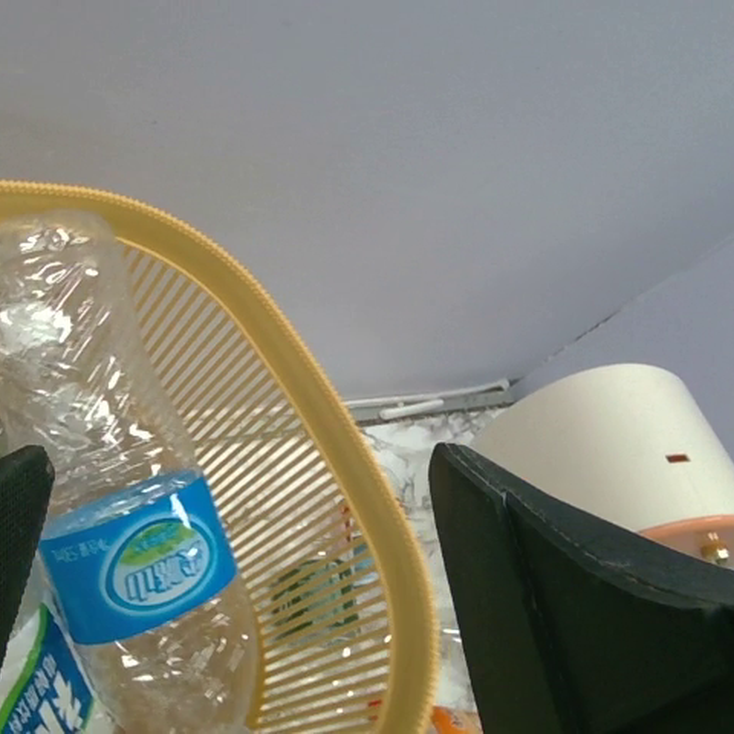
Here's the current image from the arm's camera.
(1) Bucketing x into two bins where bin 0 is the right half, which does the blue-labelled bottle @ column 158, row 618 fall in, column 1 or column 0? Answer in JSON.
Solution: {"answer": "column 1"}
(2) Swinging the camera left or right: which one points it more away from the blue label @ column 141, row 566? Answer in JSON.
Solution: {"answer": "right"}
